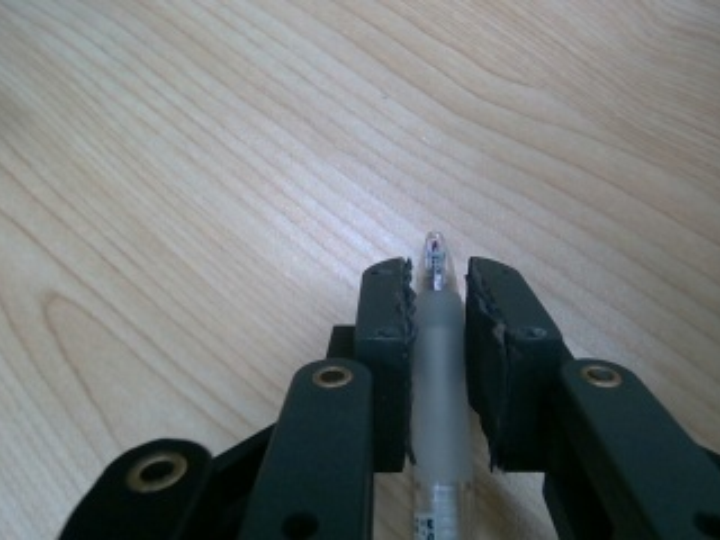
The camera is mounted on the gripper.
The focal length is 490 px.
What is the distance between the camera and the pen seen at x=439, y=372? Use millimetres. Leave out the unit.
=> 84
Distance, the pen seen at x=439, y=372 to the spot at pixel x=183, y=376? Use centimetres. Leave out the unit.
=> 6.1
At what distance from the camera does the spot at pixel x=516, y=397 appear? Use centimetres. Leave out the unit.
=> 7.2
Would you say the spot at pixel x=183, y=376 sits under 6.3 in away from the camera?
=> yes
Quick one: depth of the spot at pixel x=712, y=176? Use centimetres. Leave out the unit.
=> 12.1
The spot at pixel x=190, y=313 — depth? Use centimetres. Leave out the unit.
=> 11.9
